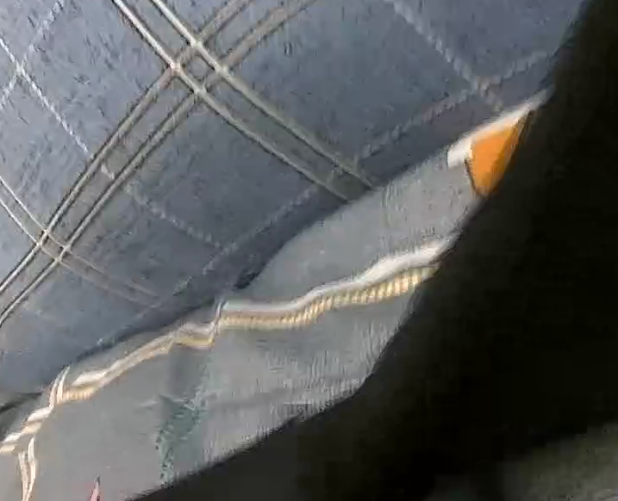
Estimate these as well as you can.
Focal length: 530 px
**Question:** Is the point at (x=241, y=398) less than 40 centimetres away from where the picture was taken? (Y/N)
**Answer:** Y.

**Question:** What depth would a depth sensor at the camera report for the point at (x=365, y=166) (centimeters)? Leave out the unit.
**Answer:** 24.4

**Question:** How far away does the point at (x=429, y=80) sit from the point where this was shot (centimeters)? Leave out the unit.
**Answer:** 20.8

